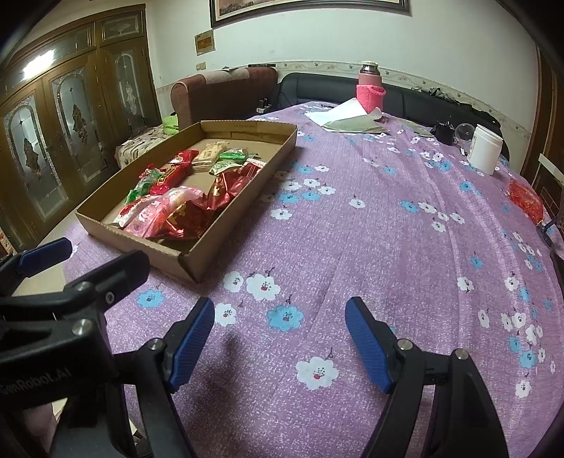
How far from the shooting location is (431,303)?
138mm

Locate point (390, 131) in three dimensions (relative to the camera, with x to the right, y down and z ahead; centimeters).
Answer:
(26.9, -26.7, 42.2)

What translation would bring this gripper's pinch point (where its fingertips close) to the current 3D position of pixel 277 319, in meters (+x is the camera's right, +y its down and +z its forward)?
(-0.001, 0.015, 0.012)

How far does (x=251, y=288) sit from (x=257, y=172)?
125 millimetres

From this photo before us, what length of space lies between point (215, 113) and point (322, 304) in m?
1.505

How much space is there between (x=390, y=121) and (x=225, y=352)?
66.8 centimetres

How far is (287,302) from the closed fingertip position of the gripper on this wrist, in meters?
0.023

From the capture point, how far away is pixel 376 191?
249 mm

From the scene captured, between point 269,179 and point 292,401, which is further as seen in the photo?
point 269,179

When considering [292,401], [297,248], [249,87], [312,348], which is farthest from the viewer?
[249,87]

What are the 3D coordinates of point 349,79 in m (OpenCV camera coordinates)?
(0.534, -1.223, 1.216)

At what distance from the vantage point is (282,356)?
12.1 cm

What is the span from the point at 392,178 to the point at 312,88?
4.905 ft

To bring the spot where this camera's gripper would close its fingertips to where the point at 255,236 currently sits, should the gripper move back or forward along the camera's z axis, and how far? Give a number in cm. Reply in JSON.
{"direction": "forward", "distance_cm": 6.9}

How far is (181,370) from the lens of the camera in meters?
0.065

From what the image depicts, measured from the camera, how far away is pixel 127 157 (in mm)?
1806

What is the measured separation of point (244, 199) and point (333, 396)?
0.176 m

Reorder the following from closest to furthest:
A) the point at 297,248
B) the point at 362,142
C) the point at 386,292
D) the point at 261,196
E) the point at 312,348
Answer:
the point at 312,348 → the point at 386,292 → the point at 297,248 → the point at 261,196 → the point at 362,142

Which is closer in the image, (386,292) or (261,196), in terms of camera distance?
(386,292)

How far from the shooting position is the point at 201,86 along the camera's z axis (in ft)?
3.390

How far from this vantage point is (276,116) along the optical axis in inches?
19.22

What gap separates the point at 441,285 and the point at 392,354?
12.9cm

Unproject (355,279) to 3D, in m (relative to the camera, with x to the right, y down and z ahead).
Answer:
(0.061, 0.028, 0.161)

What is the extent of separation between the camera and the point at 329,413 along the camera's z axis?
0.304 ft

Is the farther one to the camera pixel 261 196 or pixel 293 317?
pixel 261 196

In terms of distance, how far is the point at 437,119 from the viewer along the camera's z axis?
994mm

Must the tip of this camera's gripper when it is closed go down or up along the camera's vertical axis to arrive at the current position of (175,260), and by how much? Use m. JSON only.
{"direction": "up", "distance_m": 0.025}
